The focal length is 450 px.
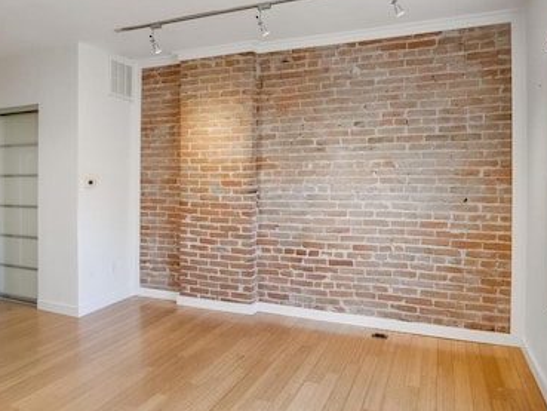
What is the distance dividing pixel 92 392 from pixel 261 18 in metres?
2.92

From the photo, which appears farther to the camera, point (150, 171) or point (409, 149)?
point (150, 171)

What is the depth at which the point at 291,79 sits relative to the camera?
4262mm

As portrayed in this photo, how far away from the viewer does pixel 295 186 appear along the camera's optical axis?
432 centimetres

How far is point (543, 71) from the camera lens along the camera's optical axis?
9.84 ft

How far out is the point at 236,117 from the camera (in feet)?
14.2

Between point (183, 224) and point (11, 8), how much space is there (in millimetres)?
2504

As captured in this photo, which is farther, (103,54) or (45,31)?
(103,54)

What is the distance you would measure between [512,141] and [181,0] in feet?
8.97

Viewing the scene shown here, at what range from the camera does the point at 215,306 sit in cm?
454

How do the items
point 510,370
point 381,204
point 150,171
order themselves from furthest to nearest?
point 150,171
point 381,204
point 510,370

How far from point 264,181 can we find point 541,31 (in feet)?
7.88

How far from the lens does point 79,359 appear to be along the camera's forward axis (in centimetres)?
314

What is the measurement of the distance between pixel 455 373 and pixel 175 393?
74.5 inches

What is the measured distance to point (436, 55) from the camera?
3.87 meters

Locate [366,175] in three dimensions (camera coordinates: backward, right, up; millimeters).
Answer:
(-4101, 794, 270)

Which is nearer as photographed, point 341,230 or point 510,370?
point 510,370

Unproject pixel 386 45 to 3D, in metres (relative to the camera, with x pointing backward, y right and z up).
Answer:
(-3.98, 0.95, 1.39)

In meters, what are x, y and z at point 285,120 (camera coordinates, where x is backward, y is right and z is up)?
(-4.31, 0.09, 0.81)

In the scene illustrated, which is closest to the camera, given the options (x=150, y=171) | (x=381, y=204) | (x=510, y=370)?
(x=510, y=370)

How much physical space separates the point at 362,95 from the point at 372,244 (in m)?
1.31

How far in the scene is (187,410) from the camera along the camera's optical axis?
2572 millimetres

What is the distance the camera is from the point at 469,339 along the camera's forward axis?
12.9 ft
